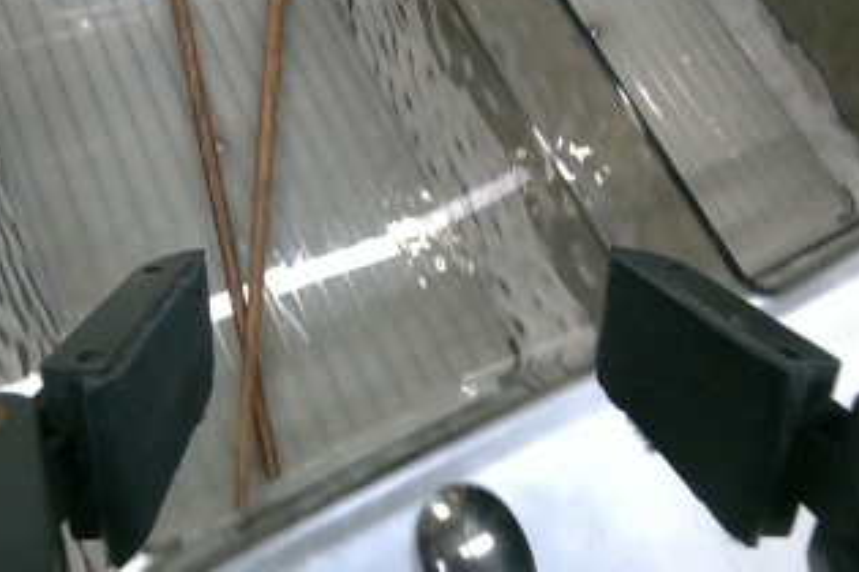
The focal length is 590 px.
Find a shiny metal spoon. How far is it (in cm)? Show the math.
Location: (470, 537)
Opposite edges: (418, 528), (522, 528)
Apparent span = 522 − 418 = 104 px
Real span ≈ 3.7 cm
Depth = focal length × real span ÷ apparent span = 590 × 3.7 ÷ 104 = 21.0 cm
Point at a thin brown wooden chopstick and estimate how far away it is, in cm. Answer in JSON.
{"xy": [181, 6], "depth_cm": 24.8}
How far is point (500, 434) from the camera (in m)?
0.21
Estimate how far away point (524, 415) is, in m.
0.22
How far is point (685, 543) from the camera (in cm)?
21.1
